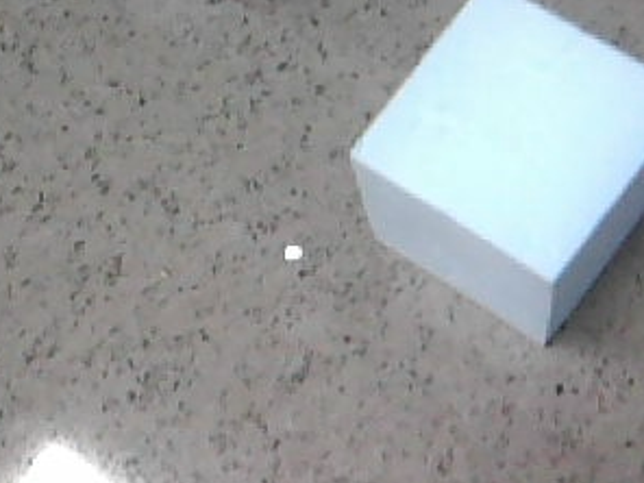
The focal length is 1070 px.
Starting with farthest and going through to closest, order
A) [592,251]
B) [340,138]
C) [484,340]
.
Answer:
1. [340,138]
2. [484,340]
3. [592,251]

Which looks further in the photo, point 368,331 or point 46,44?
point 46,44

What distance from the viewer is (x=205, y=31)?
13.60 inches

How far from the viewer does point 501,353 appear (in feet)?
0.96

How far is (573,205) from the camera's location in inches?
9.58

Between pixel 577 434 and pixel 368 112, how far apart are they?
0.377 feet

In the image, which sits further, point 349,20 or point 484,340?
point 349,20

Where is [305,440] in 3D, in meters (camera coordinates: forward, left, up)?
(0.294, 0.005, -0.055)

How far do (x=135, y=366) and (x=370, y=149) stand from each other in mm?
101

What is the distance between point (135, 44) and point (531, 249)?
0.16 m

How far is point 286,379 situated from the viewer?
301mm

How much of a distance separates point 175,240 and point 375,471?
91mm

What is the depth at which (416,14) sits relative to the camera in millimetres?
336

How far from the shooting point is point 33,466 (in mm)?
303

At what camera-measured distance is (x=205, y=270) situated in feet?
1.04

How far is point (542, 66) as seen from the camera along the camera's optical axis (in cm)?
25.7

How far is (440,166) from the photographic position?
252 mm

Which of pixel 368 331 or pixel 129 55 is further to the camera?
pixel 129 55

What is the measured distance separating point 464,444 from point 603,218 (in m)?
0.08

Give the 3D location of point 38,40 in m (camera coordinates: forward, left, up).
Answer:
(0.353, 0.088, 0.062)

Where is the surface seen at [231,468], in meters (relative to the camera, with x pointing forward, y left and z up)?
(0.294, 0.025, -0.062)

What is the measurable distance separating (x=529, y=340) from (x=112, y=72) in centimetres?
15.4

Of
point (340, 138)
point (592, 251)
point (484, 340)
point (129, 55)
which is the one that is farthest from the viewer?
point (129, 55)
